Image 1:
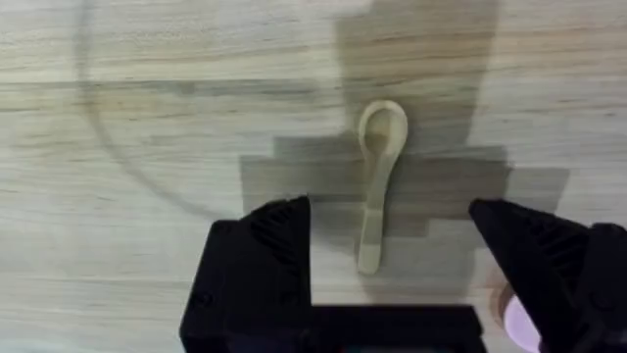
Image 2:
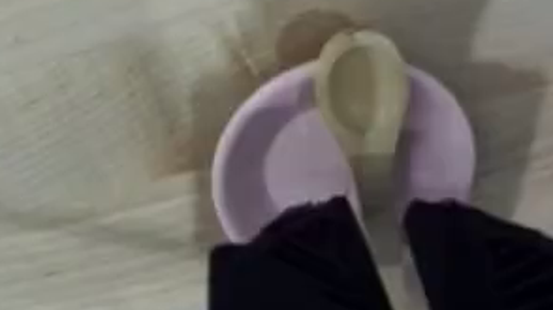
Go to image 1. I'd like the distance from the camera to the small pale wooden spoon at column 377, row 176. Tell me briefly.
0.200m or so.
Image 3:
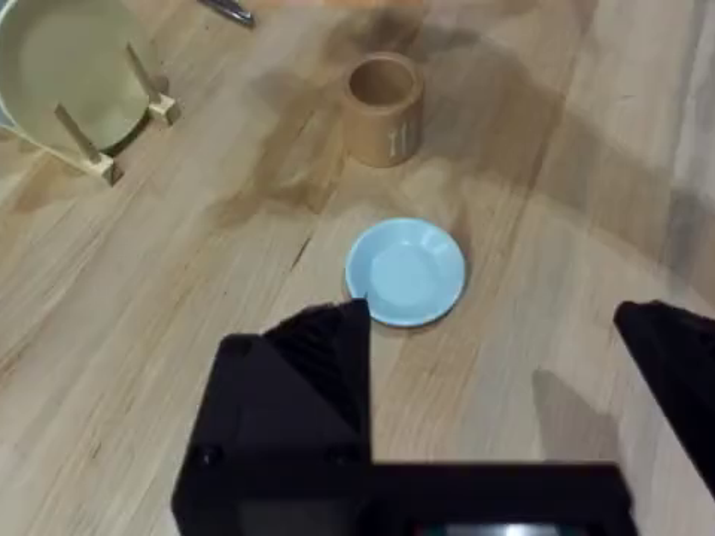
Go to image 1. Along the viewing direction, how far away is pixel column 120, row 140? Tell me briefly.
Roughly 0.199m from the viewpoint.
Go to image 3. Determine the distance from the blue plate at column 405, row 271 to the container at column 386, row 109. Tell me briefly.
approx 0.108m
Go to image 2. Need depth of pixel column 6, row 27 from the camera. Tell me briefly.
I'd estimate 0.185m.
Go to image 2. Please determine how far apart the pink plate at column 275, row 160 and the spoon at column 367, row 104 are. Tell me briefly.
I get 0.032m.
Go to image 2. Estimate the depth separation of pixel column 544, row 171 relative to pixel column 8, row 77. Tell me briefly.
Pixel column 544, row 171 is 0.036m farther back.
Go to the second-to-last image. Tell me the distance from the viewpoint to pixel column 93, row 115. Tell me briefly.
Looks like 0.200m.
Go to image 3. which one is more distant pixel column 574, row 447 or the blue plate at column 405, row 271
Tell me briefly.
The blue plate at column 405, row 271, by depth.
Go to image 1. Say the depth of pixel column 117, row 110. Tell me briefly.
Around 0.191m.
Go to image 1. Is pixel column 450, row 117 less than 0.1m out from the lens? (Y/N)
N
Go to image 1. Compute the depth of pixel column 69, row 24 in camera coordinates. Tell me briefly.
Depth: 0.172m.
